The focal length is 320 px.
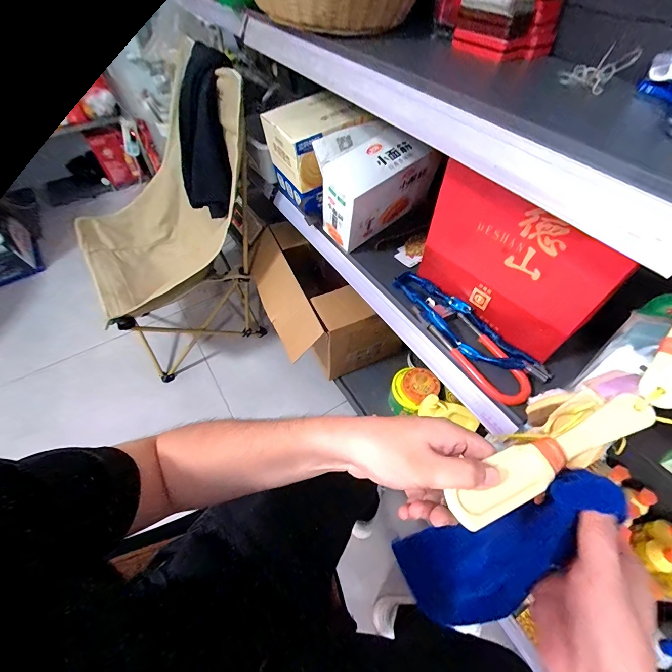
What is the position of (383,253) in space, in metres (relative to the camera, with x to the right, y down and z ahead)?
(0.120, -0.208, 0.810)

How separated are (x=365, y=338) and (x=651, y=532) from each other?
0.756 metres

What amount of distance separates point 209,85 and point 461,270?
841mm

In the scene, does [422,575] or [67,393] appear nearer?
[422,575]

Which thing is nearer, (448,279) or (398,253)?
(448,279)

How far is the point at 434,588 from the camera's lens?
360 mm

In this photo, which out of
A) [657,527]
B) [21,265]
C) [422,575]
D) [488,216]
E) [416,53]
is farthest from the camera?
[21,265]

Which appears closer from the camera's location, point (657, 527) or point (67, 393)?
point (657, 527)

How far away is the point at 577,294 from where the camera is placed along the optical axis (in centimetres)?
48.3

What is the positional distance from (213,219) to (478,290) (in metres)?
0.867

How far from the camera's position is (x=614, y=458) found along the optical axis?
2.291 ft

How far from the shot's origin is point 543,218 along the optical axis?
46.4cm

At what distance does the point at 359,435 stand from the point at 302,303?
1.049m

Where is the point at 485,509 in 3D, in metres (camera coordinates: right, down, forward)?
(0.107, 0.124, 0.231)

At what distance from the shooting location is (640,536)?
68.4 cm

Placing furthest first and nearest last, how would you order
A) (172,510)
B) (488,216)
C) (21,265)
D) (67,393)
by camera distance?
(21,265) → (67,393) → (488,216) → (172,510)

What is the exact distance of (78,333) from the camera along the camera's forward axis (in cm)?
125.3

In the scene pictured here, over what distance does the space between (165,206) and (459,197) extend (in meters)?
1.020

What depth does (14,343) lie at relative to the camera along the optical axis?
4.147 feet

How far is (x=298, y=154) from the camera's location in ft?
2.296

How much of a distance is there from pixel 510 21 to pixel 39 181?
83.72 inches

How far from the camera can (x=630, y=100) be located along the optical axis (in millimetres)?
434

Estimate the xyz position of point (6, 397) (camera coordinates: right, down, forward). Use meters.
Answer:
(-1.226, 0.229, 1.200)
